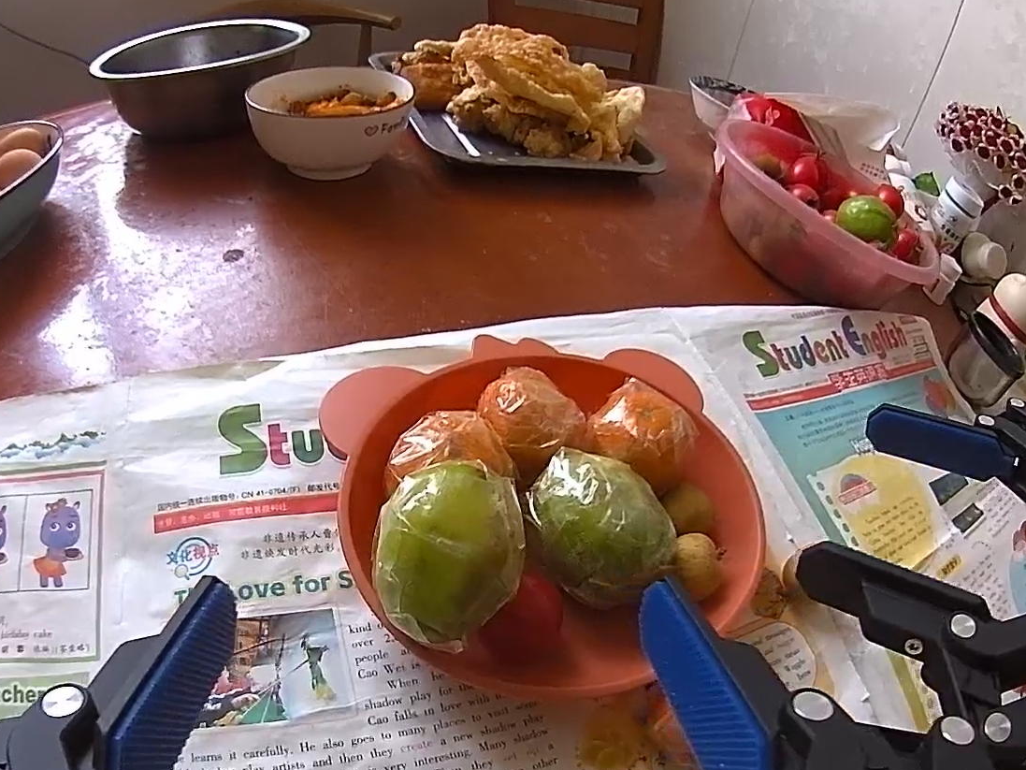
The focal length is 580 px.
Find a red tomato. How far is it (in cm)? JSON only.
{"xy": [527, 627], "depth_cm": 16.7}
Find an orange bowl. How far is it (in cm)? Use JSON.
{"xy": [370, 408], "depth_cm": 20.6}
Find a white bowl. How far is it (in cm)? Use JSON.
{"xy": [324, 150], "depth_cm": 32.5}
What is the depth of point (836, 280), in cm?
31.5
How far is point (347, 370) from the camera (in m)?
0.244
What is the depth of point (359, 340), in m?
0.266
